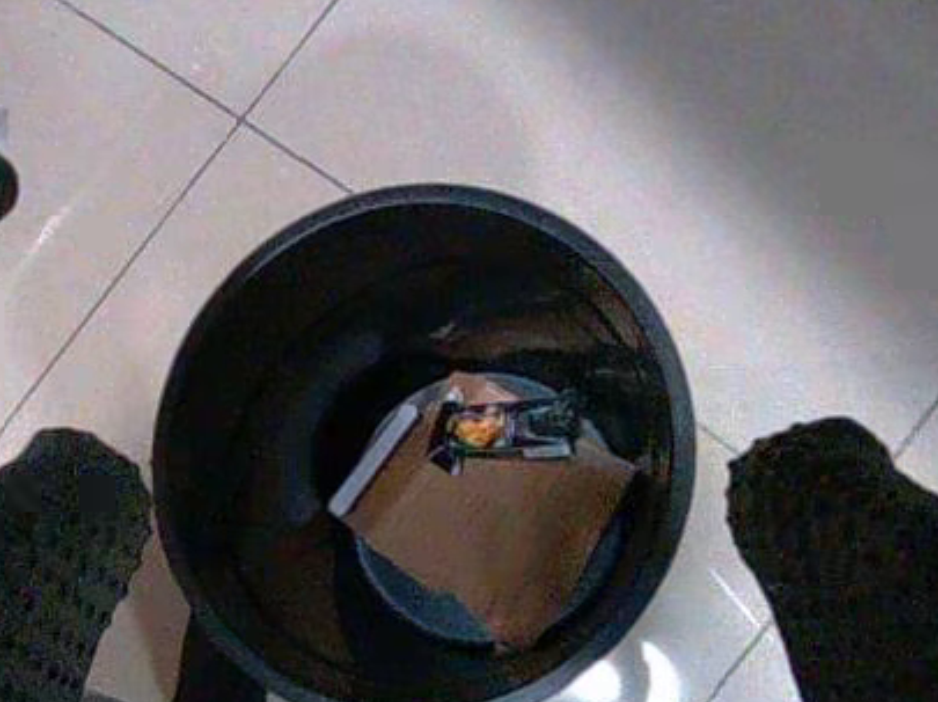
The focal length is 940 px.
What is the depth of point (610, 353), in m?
0.49
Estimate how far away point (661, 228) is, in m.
0.65
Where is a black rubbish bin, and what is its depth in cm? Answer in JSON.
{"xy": [418, 283], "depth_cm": 53.2}
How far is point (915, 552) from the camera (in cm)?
7.4
